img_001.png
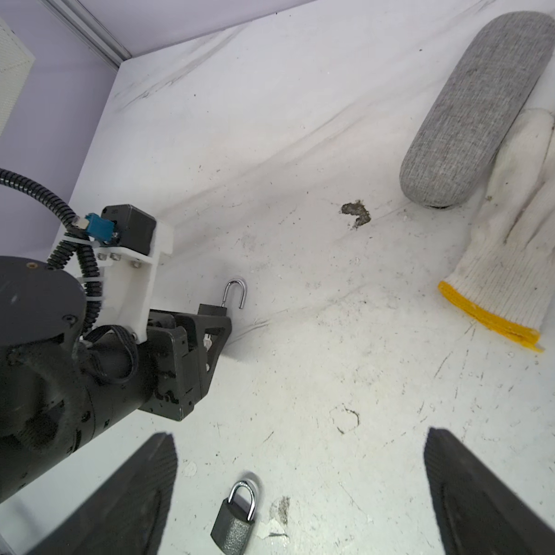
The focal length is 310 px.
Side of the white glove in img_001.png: right.
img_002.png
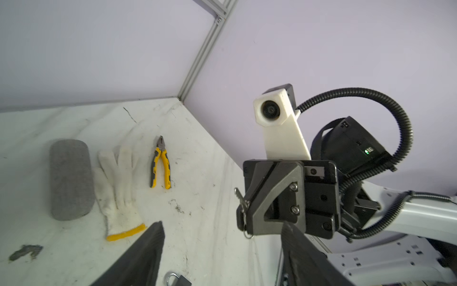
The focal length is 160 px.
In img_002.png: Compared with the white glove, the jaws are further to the right in the image.
